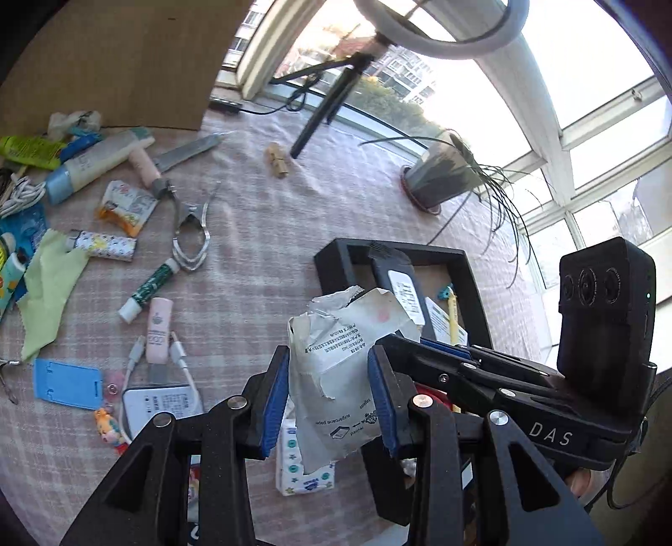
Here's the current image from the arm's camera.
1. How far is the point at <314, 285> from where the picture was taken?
29.5 centimetres
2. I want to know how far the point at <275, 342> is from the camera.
24.6 centimetres
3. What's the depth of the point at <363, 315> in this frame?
13.4 centimetres
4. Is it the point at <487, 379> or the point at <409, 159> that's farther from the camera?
the point at <409, 159>
